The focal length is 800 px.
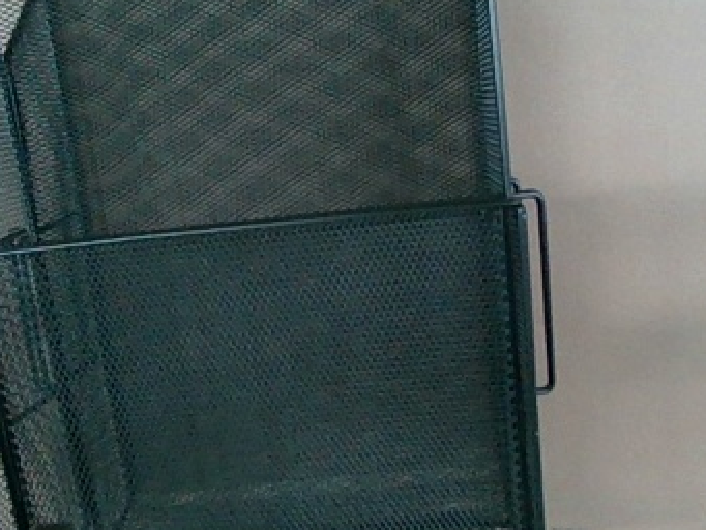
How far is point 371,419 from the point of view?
49.1 centimetres

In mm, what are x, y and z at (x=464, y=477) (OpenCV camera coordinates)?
(69, 130, 492)

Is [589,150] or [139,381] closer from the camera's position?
[589,150]

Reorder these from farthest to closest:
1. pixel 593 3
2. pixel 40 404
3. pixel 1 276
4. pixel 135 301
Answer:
pixel 135 301, pixel 593 3, pixel 40 404, pixel 1 276

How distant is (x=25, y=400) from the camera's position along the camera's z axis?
39.1 cm

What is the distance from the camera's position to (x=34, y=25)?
1.442 ft

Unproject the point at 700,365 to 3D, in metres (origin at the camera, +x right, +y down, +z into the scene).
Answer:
(0.211, 0.061, 0.480)

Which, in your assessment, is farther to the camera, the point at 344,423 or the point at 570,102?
the point at 344,423

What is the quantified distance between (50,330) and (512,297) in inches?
9.66

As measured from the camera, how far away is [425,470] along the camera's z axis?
49.6 cm

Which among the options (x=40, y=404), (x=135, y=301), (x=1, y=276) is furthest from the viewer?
(x=135, y=301)

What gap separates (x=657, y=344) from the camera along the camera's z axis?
479 mm

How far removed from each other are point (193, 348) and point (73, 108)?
0.158 metres

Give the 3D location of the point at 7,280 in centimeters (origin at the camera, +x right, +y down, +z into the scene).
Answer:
(-16.1, 0.7, 37.7)

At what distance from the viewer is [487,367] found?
0.480 m

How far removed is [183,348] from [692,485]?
328 mm

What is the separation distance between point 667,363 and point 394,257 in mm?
179

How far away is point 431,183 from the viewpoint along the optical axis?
18.38 inches

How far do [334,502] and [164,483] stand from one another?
0.355 feet

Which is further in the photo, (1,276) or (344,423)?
(344,423)

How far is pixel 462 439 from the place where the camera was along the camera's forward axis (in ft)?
1.607

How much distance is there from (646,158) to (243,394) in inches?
10.93

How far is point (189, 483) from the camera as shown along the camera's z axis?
1.664ft
